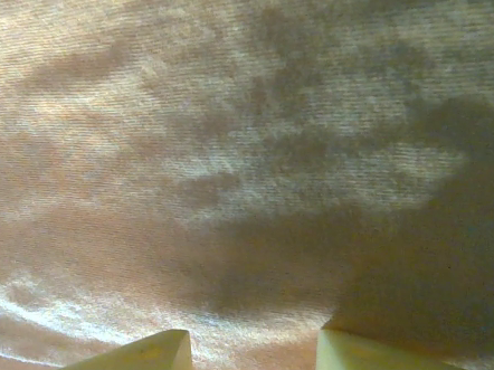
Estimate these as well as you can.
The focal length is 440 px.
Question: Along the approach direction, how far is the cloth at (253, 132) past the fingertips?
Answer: 0.010 metres

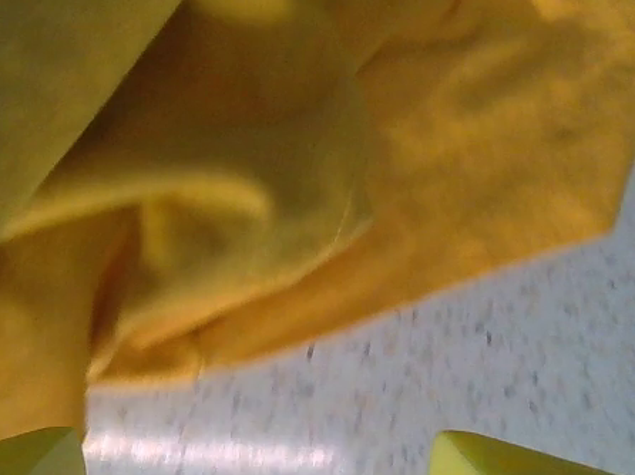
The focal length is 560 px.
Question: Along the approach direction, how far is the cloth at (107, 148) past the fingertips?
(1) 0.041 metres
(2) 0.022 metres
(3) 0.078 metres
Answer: (1)

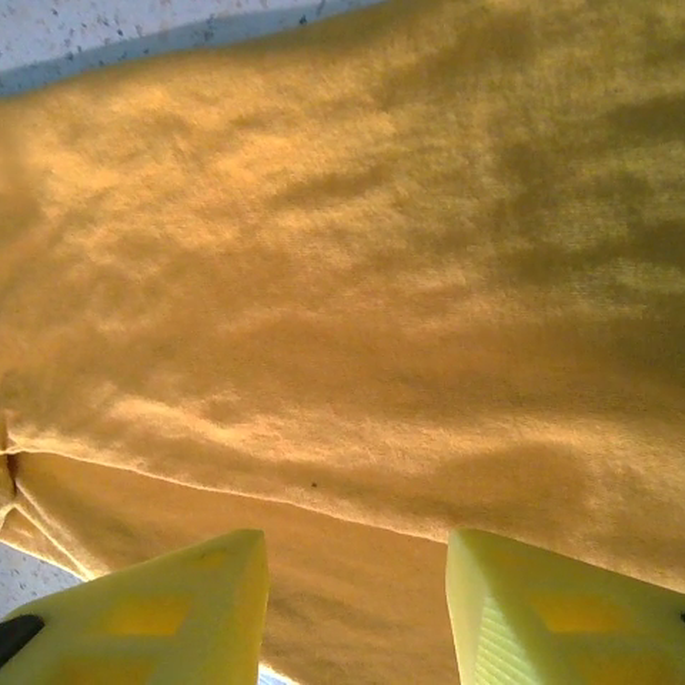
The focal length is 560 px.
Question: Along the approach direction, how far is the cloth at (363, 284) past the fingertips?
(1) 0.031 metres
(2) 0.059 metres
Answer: (2)

